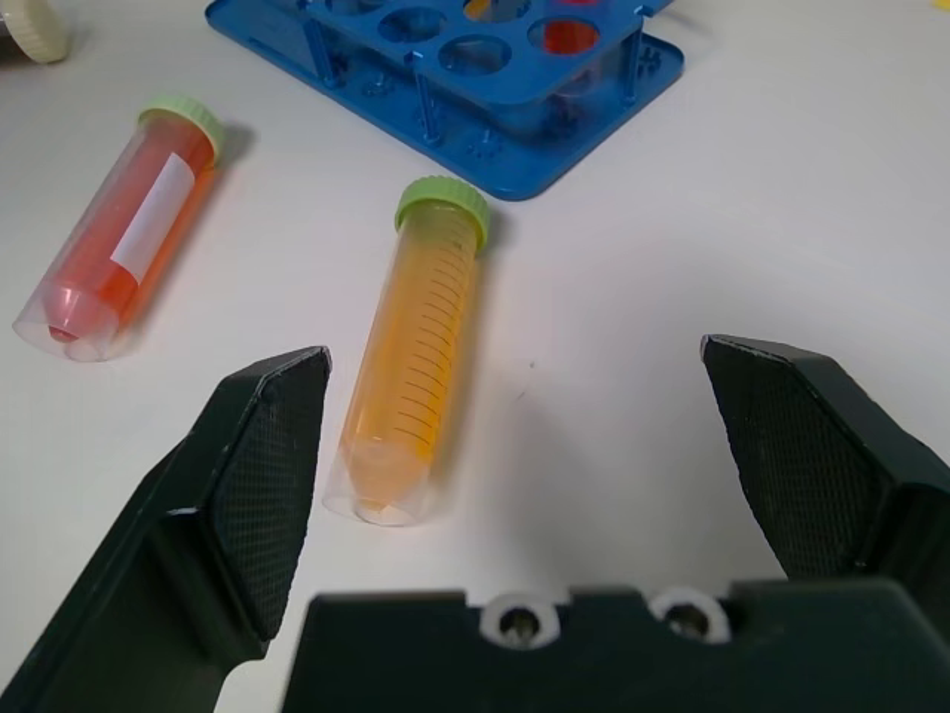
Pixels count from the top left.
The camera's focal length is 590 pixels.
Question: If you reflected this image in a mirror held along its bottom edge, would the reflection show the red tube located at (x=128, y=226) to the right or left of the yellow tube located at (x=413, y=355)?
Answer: Left.

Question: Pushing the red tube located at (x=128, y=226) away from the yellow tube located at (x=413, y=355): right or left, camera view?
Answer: Left.

